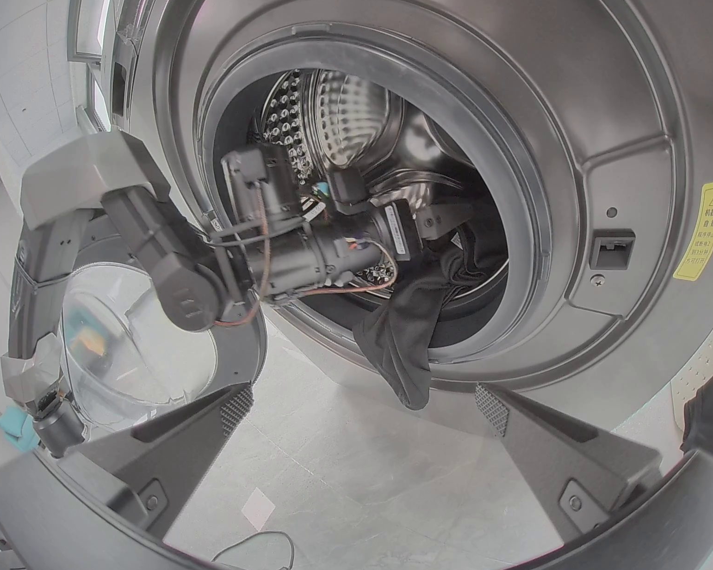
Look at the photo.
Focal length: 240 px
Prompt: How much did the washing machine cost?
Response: The photo doesn't show what the washing machine cost, so I can't tell.

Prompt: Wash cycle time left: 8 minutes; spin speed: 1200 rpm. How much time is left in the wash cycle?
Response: There are 8 minutes left in the wash cycle.

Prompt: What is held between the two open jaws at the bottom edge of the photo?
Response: Nothing

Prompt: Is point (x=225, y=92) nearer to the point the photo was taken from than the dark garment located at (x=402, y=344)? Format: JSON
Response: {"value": true}

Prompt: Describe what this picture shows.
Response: A robot arm reaches into the open drum of a front-loading machine where a dark cloth hangs over the rim, while a second gripper's open jaws are seen at the bottom of the view.

